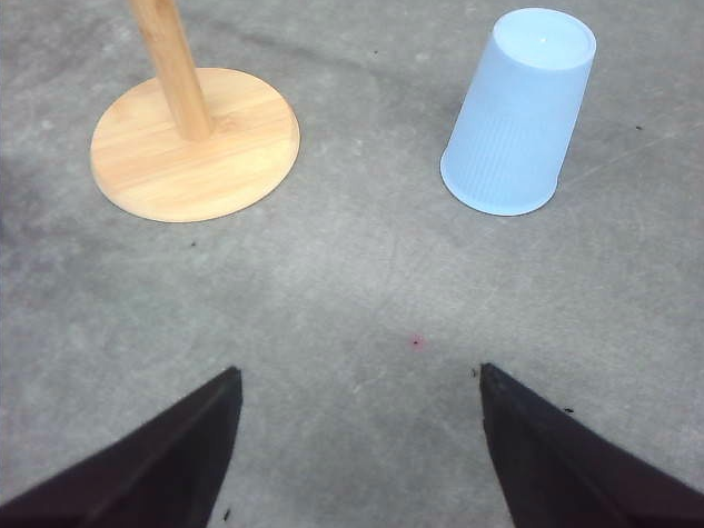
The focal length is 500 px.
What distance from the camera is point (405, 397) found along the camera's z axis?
0.279 meters

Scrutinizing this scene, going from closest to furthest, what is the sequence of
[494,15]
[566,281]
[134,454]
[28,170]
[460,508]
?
[134,454], [460,508], [566,281], [28,170], [494,15]

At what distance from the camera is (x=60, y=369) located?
28.8cm

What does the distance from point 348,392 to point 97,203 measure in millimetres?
219

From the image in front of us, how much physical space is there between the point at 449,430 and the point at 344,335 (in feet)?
0.261

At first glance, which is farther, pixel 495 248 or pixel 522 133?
pixel 495 248

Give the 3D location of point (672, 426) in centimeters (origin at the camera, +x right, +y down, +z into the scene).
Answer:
(17.3, 8.8, 27.1)

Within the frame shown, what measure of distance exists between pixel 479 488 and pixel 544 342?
93mm

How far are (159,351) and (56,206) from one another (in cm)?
14.0

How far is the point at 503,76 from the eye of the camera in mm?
280

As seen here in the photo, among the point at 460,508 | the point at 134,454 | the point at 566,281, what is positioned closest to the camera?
the point at 134,454

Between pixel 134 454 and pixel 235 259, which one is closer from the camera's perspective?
pixel 134 454

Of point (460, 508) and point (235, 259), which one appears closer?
point (460, 508)

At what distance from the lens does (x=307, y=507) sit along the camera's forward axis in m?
0.250

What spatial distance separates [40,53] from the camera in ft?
1.443

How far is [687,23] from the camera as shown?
46.8 centimetres

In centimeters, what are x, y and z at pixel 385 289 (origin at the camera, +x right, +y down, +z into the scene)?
(2.1, 1.6, 31.5)

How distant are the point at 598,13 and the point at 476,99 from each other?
0.269 meters

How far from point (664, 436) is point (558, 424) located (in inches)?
8.87

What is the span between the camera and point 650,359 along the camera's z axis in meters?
0.291

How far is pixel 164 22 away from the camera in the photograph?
11.28 inches

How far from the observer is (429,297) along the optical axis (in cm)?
31.2

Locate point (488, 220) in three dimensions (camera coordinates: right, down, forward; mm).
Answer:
(94, -30, 345)
